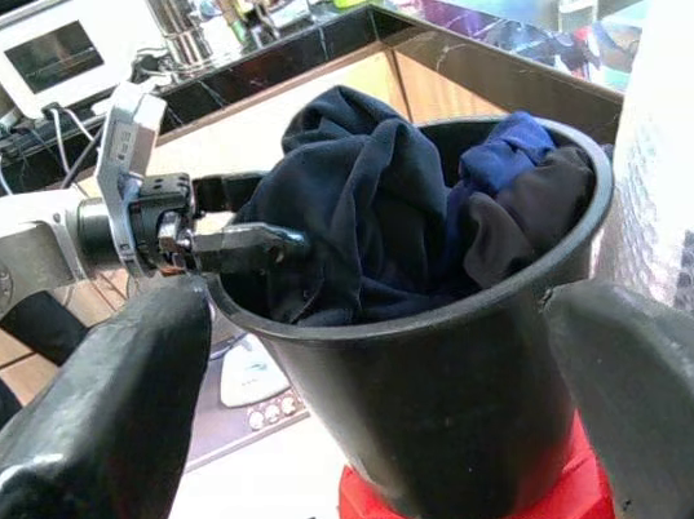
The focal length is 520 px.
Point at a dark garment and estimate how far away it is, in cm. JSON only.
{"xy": [509, 231], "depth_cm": 30.6}
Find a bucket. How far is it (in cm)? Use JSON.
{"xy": [446, 406], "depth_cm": 32.7}
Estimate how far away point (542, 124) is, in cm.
40.2
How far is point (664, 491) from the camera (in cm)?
7.1
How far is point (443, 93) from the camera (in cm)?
100.1
